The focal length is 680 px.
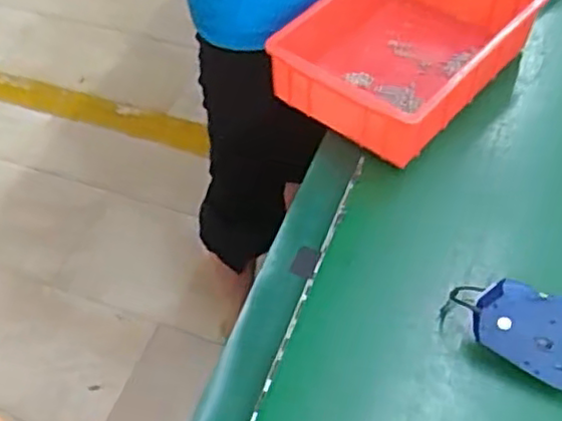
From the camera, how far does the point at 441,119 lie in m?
0.728

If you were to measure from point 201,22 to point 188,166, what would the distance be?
92.1 centimetres

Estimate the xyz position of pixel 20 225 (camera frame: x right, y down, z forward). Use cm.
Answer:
(-61.8, 3.4, 158.5)

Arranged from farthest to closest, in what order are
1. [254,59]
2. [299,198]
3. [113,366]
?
1. [113,366]
2. [254,59]
3. [299,198]

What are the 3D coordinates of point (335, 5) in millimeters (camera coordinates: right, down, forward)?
(66, -249, 822)

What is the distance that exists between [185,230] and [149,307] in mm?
215

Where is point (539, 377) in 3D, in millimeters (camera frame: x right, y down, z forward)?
(216, 140, 575)

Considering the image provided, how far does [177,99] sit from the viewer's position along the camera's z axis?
6.552 feet

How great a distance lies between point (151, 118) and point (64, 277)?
525 millimetres

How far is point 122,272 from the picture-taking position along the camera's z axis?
5.026 ft

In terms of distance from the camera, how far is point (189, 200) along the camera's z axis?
165.4 cm

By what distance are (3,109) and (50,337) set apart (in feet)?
2.433

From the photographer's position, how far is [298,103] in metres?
0.780

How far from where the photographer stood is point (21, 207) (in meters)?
1.618

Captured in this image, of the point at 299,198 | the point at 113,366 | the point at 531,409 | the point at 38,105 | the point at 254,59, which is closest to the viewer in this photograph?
the point at 531,409

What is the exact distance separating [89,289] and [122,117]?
1.814 ft

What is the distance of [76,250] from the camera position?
1555 millimetres

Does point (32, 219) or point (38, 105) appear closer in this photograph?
point (32, 219)

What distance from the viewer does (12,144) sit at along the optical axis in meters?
1.749

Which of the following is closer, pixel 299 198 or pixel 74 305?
pixel 299 198

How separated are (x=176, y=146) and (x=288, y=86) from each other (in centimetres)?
108.4

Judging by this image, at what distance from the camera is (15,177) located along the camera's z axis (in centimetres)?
167.7

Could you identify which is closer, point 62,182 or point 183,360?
point 183,360
